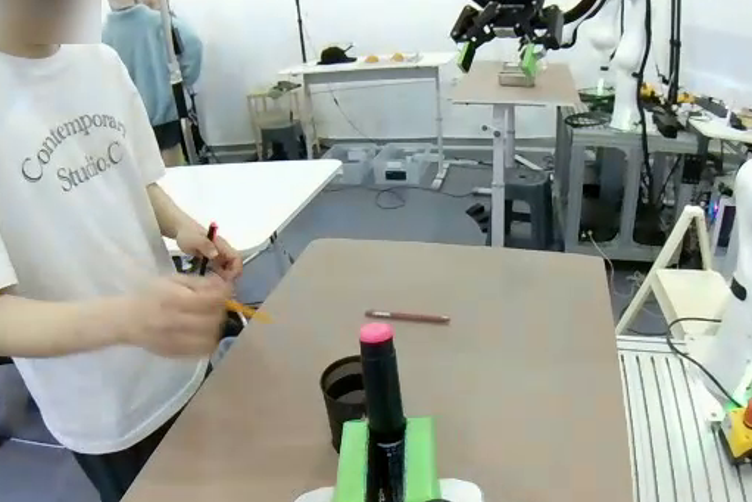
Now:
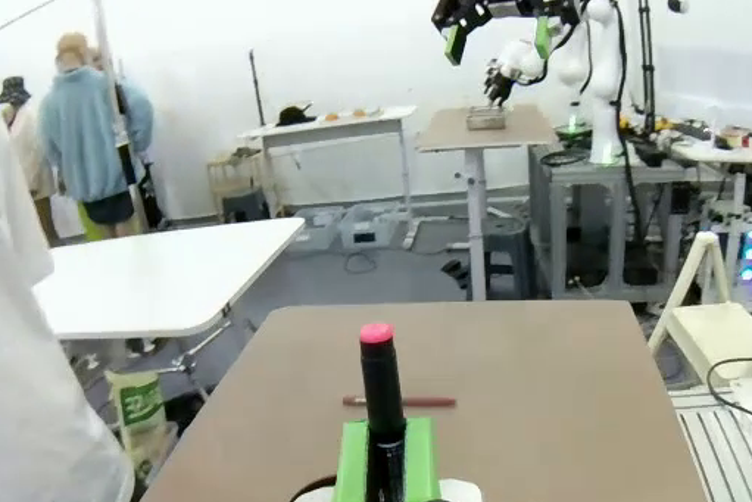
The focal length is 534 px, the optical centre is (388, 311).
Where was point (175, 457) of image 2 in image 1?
[234, 349]
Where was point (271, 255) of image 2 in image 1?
[312, 193]
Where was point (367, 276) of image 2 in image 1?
[395, 212]
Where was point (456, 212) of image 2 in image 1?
[485, 158]
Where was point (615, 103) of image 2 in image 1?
[638, 75]
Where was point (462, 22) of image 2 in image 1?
[473, 39]
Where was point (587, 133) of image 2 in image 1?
[612, 98]
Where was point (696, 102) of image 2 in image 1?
[716, 81]
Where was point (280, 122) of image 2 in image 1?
[321, 61]
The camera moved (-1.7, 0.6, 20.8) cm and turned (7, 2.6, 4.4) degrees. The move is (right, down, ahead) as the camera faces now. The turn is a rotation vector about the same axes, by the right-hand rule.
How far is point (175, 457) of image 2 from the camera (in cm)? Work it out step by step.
In image 1: (234, 349)
Lens distortion: too large to triangulate
Depth ≈ 59.5 cm
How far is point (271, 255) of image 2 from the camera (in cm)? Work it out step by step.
In image 1: (312, 193)
Lens distortion: small
With the camera's turn undone = (312, 193) rotated by (-7, -2.6, -4.4) degrees = (282, 266)
Shift in x = 282 − 271 = 11 px
Pixels from centre = 282 − 388 = -106 px
Depth = (focal length × move right − pixels from centre × move ahead) ÷ shift = (534 × (-1.7) − (-106) × 20.8) ÷ 11 = (-907.8 − (-2204.8)) ÷ 11 = 1297 ÷ 11 = 117.9 cm
